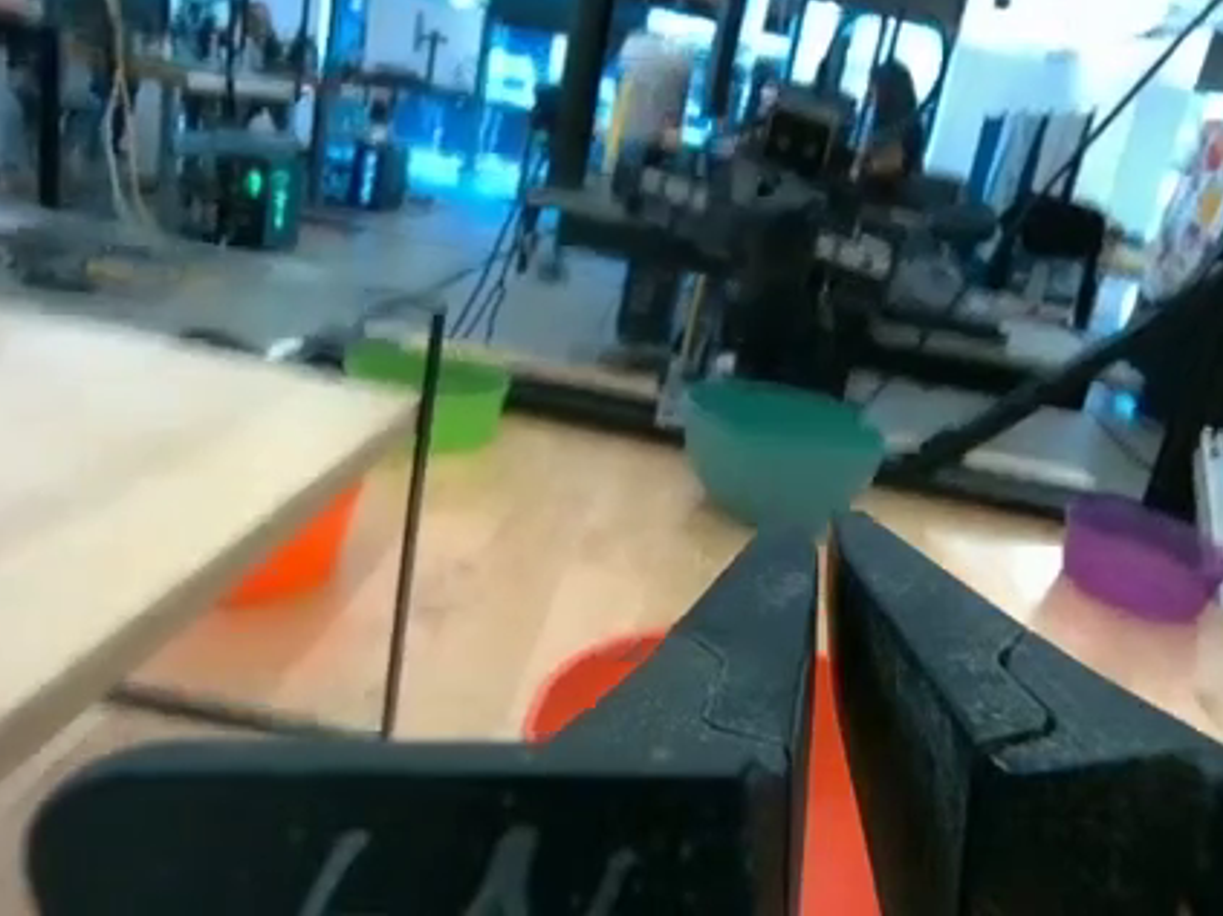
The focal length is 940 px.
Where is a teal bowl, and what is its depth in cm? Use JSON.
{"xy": [787, 452], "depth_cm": 61.5}
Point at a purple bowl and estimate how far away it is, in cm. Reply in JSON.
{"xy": [1143, 559], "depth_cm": 64.0}
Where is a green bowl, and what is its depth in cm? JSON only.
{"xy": [461, 420], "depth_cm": 66.8}
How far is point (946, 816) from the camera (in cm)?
6.7
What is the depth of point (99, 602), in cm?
17.5
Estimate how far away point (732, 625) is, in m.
0.076
